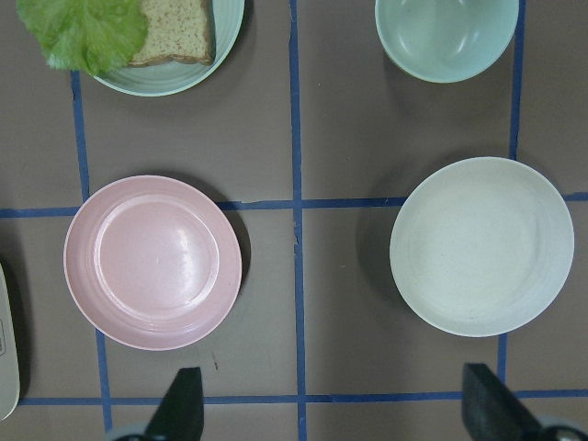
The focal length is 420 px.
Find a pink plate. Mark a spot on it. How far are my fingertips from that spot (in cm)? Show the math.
Where the fingertips would meet: at (329, 374), depth ≈ 16.0 cm
Pink plate: at (153, 262), depth ≈ 49.7 cm
Forward = object depth - fingertip depth = 49.7 - 16.0 = 33.7 cm
Right of the fingertips ≈ -18.0 cm
Down from the fingertips ≈ -0.9 cm
Distance = √(forward² + right² + down²) = √(33.7² + (-18.0)² + (-0.9)²) = 38.2 cm
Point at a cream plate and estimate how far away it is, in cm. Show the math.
Pixel: (482, 244)
Edge pixels: (482, 157), (482, 336)
Apparent size = 336 - 157 = 179 px
Real size ≈ 20.1 cm
Depth = focal length · real size / apparent size = 420 · 20.1 / 179 = 47.2 cm
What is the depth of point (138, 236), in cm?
49.3
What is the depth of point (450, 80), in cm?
41.6
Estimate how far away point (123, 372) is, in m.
0.521
